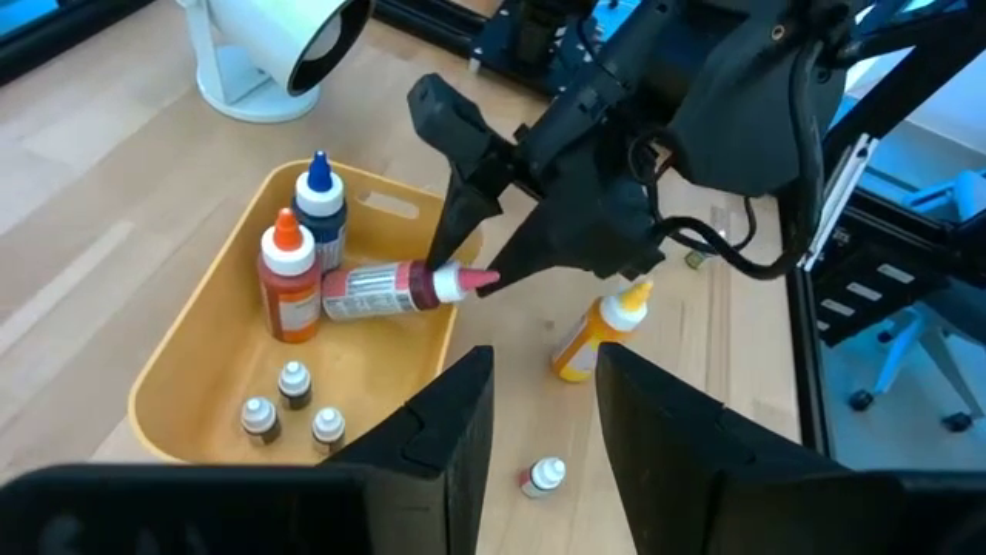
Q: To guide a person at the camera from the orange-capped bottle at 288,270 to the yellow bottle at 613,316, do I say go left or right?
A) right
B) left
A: A
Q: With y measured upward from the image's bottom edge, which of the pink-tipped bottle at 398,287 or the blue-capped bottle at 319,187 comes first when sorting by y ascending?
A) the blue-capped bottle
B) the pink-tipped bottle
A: B
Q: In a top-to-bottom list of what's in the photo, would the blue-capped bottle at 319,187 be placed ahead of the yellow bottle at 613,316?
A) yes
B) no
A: A
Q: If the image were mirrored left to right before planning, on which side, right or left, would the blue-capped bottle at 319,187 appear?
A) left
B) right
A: B
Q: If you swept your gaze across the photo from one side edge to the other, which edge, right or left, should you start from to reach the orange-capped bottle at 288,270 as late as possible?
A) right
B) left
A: A
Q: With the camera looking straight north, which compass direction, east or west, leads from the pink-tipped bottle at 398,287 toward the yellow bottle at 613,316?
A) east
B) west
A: A
